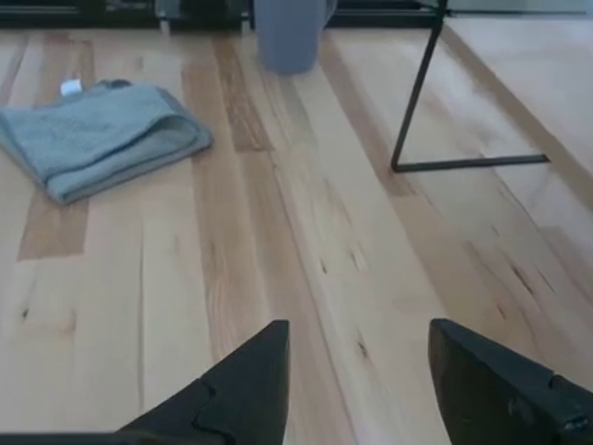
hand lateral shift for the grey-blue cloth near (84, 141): left 223 mm
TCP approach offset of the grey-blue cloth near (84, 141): 333 mm
